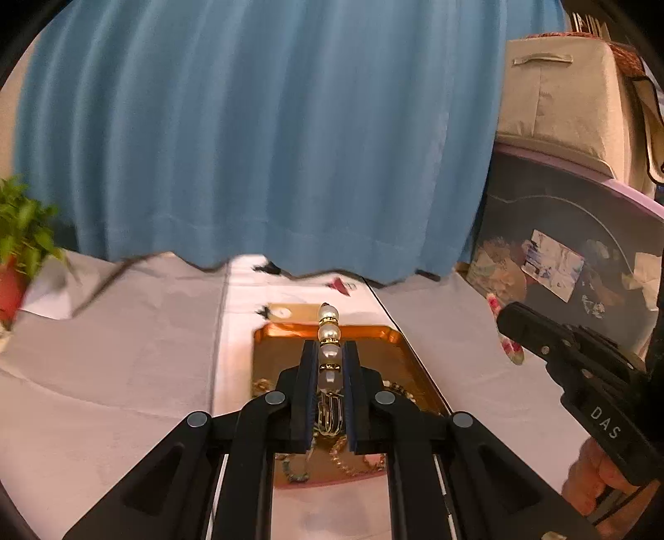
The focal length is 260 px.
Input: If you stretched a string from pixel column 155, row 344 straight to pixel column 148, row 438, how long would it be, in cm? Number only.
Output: 16.5
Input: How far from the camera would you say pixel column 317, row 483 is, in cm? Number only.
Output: 20.0
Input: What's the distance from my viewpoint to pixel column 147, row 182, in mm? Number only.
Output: 409
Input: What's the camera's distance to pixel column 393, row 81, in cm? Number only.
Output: 37.5
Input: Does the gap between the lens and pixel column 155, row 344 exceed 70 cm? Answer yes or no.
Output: no
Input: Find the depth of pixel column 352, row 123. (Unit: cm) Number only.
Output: 42.0
